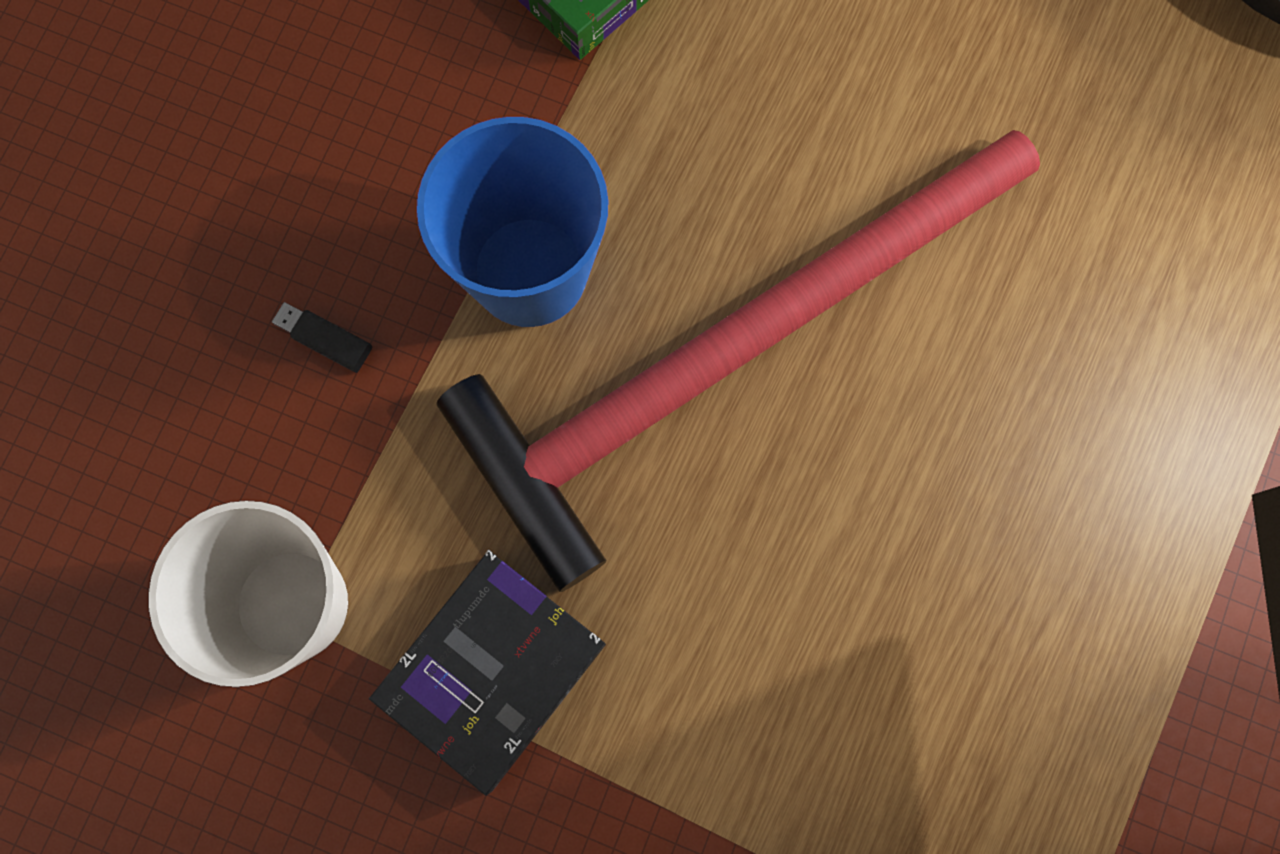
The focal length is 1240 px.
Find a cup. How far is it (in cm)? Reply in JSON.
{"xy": [515, 217], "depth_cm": 63.2}
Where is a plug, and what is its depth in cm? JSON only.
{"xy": [323, 337], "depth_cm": 61.7}
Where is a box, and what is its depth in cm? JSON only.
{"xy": [487, 673], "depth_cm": 56.6}
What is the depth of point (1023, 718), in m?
0.59
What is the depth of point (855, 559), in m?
0.60
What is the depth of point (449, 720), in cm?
56.2
